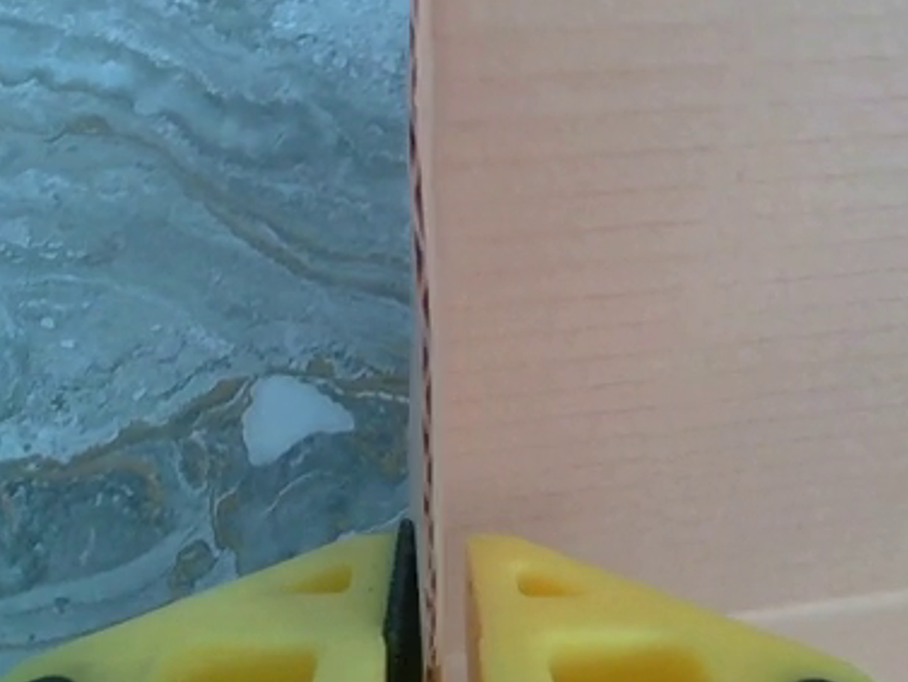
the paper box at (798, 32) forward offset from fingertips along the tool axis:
2 centimetres
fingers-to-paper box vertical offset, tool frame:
up 5 centimetres
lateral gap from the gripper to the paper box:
right 3 centimetres
